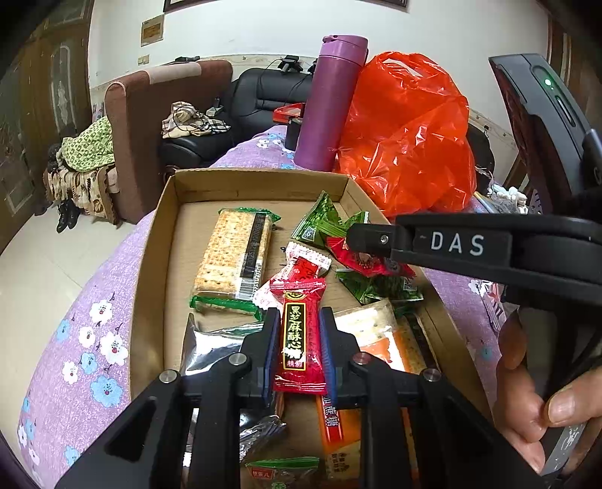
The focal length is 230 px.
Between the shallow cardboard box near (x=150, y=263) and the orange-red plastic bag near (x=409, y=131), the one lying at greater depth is the orange-red plastic bag.
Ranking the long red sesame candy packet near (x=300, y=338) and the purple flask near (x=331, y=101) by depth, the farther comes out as the purple flask.
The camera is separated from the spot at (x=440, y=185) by 10.4in.
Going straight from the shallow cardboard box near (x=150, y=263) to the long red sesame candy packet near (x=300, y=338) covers 4.7in.
